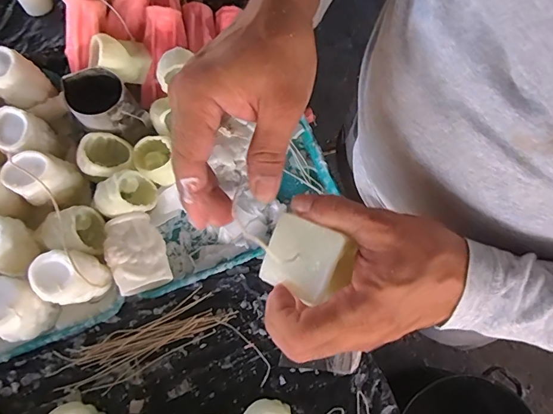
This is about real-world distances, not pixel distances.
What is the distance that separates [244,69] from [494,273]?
0.636ft

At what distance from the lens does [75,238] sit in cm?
55.8

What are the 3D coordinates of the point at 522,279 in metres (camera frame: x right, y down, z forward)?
(0.150, 0.044, 0.240)

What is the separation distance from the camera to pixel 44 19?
69.8cm

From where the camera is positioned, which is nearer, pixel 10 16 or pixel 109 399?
pixel 109 399

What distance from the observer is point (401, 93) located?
26.8 cm

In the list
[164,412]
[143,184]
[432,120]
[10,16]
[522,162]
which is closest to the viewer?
[522,162]

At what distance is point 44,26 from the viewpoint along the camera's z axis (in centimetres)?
69.6

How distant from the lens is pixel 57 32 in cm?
68.6

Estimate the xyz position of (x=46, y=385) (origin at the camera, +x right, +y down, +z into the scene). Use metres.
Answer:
(-0.314, 0.245, 0.567)

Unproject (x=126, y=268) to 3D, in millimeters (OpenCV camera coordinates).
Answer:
(-201, 83, 551)

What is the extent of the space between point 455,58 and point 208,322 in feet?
1.583

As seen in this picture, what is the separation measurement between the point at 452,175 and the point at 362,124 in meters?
0.104

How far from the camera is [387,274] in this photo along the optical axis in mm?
238

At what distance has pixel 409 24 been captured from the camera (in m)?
0.262

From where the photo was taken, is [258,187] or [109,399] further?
[109,399]

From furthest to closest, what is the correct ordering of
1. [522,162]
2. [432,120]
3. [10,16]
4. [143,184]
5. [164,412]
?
[10,16]
[143,184]
[164,412]
[432,120]
[522,162]

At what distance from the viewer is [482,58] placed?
21.9cm

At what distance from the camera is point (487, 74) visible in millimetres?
218

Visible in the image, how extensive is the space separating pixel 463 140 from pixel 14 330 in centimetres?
55.3

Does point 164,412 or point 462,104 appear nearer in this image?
point 462,104

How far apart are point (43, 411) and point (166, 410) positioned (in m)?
0.162

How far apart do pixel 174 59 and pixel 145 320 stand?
0.380m
